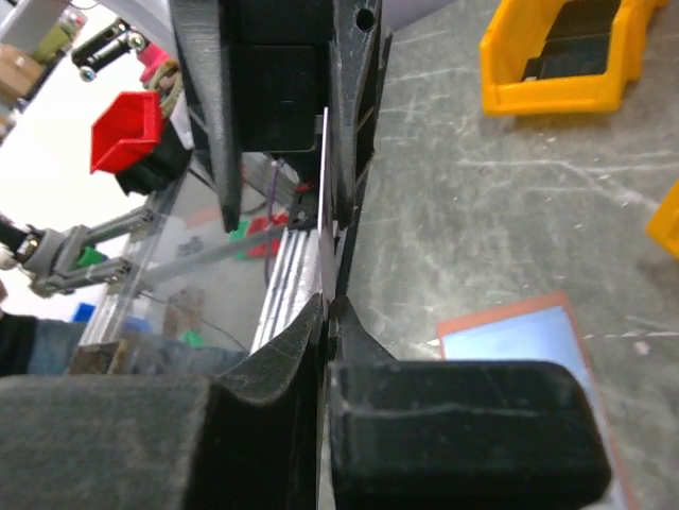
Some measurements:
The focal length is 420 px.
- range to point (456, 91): 19.7 inches.
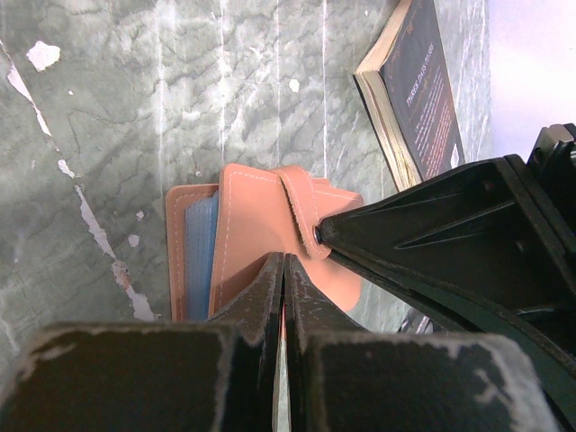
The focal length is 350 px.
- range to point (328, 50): 7.9 inches.
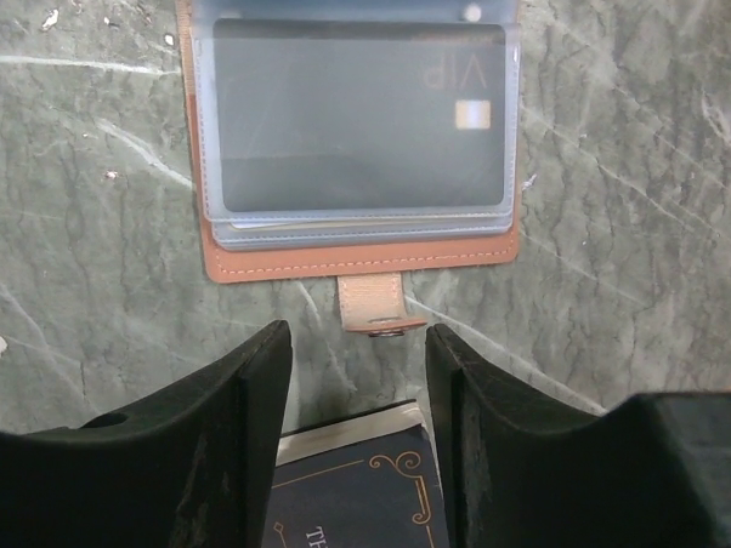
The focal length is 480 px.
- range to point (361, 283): 6.4 inches.
